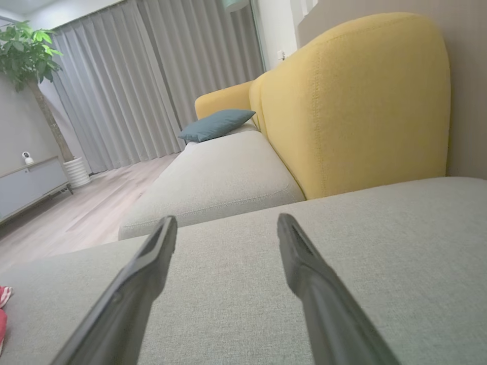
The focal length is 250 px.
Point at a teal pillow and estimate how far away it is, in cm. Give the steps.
Position in the image: (210, 127)
Edge pixels: (184, 139), (251, 110)
Span in the image = sqrt((251 - 184)^2 + (139 - 110)^2) = 73 px
Actual span ≈ 52.7 cm
Depth = focal length * actual span / span in the image = 250 * 52.7 / 73 = 180.5 cm
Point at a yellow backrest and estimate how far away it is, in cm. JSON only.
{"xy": [357, 93], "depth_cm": 50.0}
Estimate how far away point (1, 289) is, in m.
0.44
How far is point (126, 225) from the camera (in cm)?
73.0
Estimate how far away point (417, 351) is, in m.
0.19
